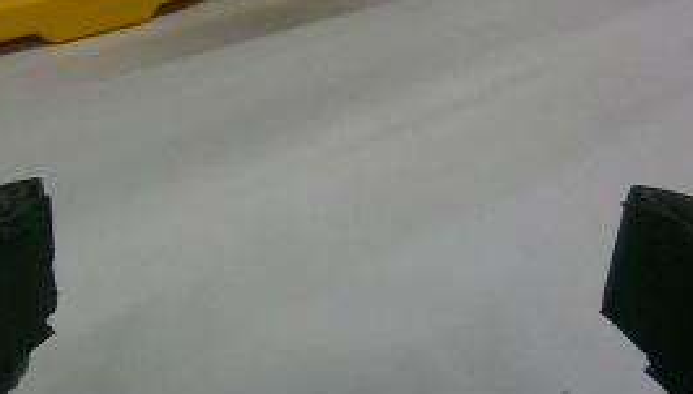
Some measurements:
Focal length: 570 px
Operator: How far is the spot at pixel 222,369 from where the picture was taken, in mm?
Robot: Depth: 152 millimetres.
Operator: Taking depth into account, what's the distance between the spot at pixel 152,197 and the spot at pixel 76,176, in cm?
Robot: My estimate is 3.0 centimetres.
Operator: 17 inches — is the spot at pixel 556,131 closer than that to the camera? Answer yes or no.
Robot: yes
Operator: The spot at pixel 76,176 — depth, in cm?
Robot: It's roughly 19.6 centimetres from the lens.
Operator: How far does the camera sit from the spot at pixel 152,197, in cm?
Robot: Depth: 19.4 centimetres.
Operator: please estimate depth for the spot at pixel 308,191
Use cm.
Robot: About 20.6 centimetres.
